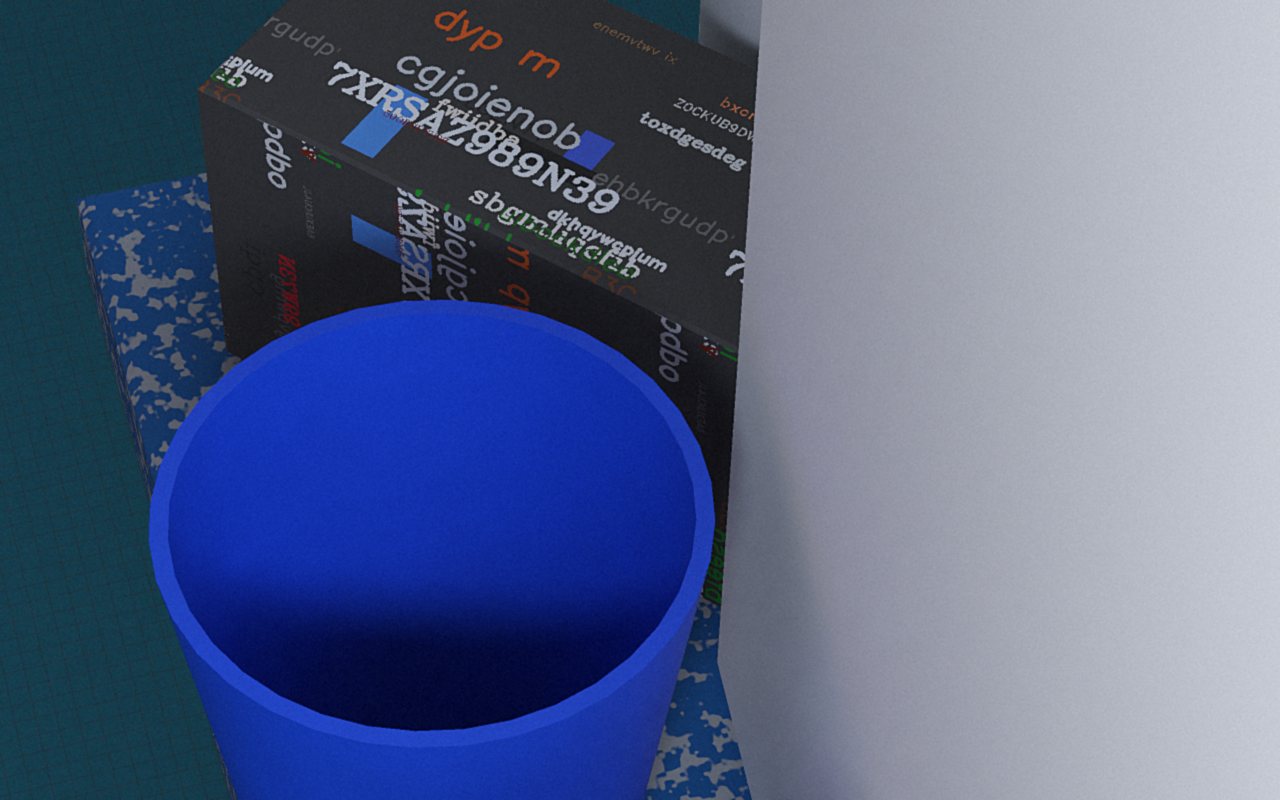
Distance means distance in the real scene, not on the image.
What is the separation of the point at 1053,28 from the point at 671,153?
0.912 feet

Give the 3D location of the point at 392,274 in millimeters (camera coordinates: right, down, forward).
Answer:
(-48, -24, 650)

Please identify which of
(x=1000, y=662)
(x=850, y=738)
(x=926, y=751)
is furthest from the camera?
(x=850, y=738)

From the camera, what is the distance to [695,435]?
62.9 centimetres

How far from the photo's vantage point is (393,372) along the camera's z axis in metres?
0.577

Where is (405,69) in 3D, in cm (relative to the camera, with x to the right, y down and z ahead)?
(-4.5, -6.4, 64.8)

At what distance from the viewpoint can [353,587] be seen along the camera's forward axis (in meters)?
0.608

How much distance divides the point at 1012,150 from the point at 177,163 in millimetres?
1390

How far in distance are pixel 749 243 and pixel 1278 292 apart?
0.866 ft

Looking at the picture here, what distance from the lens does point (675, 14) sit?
5.969ft

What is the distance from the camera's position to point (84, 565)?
1.575m

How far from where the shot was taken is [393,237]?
0.641 m

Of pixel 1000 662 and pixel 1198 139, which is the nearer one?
pixel 1198 139

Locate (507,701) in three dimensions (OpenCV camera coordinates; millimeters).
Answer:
(-25, 57, 633)

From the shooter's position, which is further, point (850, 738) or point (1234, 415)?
point (850, 738)

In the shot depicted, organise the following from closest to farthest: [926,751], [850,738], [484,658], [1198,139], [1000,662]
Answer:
[1198,139] < [1000,662] < [926,751] < [850,738] < [484,658]

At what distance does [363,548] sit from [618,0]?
124.7 centimetres

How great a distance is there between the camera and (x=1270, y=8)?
29.1cm

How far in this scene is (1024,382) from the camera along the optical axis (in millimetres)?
392

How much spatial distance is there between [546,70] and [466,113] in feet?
0.063

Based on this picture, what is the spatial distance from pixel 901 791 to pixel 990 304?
11.5cm

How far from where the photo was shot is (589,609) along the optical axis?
60.2cm

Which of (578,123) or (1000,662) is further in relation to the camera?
(578,123)
